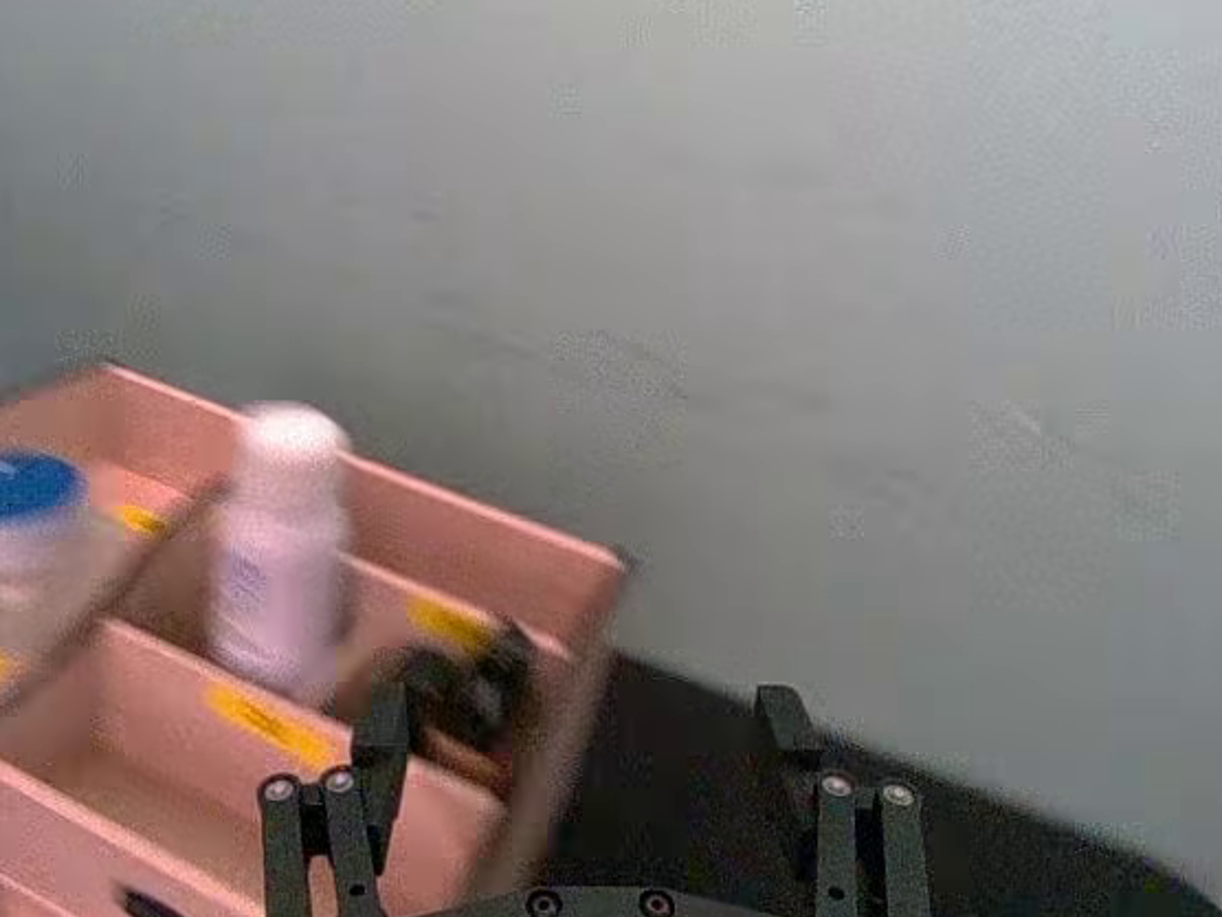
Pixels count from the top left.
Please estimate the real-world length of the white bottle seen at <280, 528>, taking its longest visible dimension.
Best guess, 4.1 in.
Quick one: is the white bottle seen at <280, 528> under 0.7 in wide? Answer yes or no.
no
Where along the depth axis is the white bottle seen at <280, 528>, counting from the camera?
The white bottle seen at <280, 528> sits about 11.3 in away.
